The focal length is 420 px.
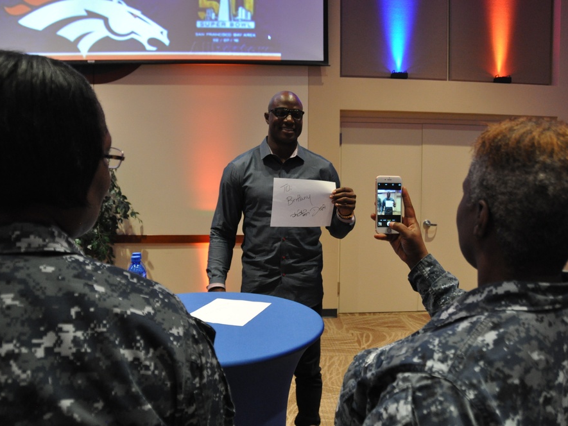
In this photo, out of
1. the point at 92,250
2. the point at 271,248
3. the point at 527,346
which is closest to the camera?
the point at 527,346

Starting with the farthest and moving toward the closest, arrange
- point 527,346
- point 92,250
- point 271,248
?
1. point 92,250
2. point 271,248
3. point 527,346

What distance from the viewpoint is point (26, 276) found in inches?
21.5

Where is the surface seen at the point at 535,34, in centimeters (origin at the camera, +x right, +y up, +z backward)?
(261, 185, -437)

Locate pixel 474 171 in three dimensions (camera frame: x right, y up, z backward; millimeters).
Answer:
(302, 66, -667)

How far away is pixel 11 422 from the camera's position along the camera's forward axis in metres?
0.53

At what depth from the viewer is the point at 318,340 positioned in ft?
6.33

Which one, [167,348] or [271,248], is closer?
[167,348]

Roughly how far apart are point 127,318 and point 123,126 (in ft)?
12.4

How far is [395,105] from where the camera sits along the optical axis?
4.17m

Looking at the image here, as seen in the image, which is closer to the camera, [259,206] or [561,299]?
[561,299]

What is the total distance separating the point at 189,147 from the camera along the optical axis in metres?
4.04

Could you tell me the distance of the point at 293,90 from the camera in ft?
13.2

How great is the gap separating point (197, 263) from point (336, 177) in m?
2.26

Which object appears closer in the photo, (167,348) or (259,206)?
(167,348)

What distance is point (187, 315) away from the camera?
65cm

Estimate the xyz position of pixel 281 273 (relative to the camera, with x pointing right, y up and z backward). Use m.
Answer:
(-0.01, -0.29, -2.05)

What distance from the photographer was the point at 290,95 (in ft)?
6.96

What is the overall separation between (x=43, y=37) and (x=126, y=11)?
0.80 meters

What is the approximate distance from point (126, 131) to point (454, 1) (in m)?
3.47

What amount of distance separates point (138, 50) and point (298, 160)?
253 centimetres

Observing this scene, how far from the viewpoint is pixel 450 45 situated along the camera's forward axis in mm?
4255

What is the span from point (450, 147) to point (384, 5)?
159 cm
